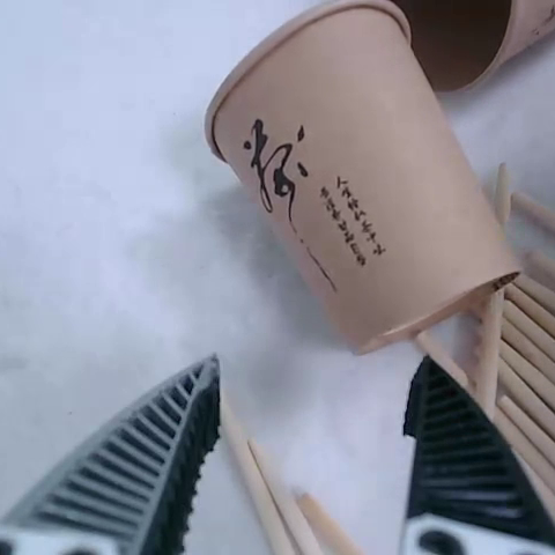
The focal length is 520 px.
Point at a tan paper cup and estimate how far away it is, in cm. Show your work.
Location: (328, 124)
Edges: (269, 218), (448, 129)
Span in pixels = √((448 - 269)² + (218 - 129)²) = 200 px
Actual span ≈ 5.2 cm
Distance = focal length · actual span / span in pixels = 520 · 5.2 / 200 = 13.5 cm
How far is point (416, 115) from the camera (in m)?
0.132
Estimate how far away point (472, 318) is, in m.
0.162
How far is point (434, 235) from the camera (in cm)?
12.2
